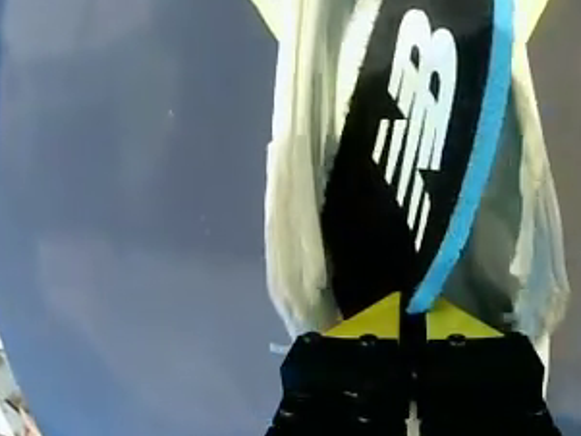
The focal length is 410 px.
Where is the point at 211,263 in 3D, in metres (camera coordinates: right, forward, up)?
(-0.045, 0.224, -0.026)

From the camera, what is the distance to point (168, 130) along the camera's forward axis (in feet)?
0.718

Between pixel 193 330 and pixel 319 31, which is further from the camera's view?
pixel 193 330

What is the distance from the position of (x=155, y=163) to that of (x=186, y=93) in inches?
1.70

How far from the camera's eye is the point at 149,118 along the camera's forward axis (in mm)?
222

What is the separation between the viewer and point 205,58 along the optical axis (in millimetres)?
205

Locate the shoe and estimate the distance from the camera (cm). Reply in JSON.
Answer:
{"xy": [302, 58], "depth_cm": 10.6}

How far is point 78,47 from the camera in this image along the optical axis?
236 mm

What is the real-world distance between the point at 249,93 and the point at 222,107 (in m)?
0.017

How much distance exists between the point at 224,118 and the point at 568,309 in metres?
0.203

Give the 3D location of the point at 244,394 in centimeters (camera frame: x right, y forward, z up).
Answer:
(-3.5, 23.7, -10.9)

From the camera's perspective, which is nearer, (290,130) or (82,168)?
(290,130)

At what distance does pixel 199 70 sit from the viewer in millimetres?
207

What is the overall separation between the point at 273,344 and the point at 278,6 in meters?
0.169

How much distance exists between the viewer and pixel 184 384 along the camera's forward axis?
25.2 centimetres

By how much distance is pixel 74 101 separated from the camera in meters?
0.242

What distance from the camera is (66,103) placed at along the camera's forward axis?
0.245 m

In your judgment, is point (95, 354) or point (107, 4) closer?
point (107, 4)
